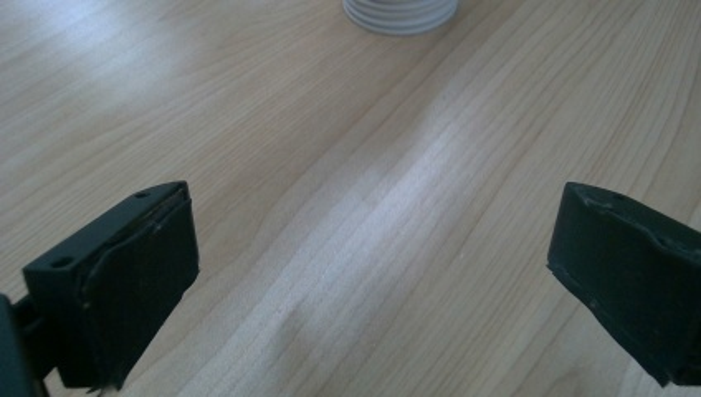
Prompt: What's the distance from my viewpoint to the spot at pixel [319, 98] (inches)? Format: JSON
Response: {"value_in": 7.5}

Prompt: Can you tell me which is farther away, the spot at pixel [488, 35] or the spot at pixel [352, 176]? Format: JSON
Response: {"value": "spot at pixel [488, 35]"}

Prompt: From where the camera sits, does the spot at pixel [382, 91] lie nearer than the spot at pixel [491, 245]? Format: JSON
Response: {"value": false}

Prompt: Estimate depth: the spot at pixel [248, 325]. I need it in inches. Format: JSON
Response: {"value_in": 5.4}

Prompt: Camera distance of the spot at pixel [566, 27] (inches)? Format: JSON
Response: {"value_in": 8.0}

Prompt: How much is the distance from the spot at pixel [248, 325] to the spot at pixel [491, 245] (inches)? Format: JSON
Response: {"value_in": 4.0}

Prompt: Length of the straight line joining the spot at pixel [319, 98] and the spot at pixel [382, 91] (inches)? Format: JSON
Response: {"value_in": 1.3}

